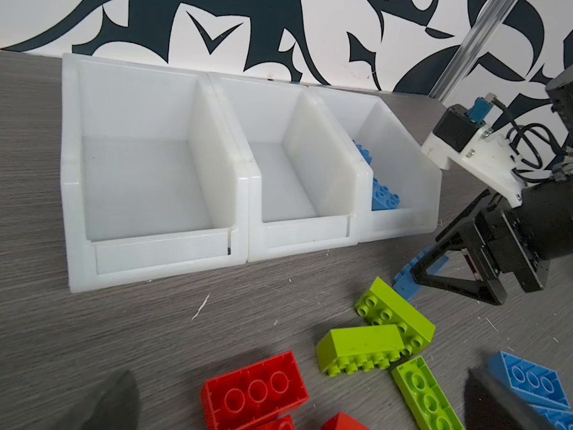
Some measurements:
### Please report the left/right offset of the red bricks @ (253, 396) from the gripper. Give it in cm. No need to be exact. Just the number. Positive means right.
-3

